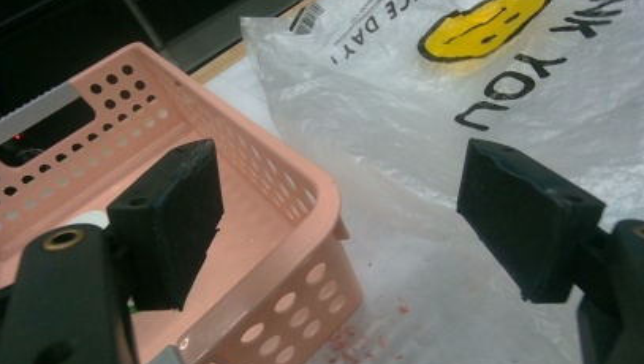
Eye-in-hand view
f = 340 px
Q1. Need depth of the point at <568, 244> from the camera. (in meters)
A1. 0.073 m

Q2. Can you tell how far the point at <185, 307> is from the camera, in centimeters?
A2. 19.4 cm

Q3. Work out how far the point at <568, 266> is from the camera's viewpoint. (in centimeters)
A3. 7.5 cm

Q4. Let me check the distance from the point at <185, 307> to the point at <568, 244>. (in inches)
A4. 7.4 in

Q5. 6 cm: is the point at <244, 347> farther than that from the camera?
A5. yes

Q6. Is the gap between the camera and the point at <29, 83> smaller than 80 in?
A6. yes

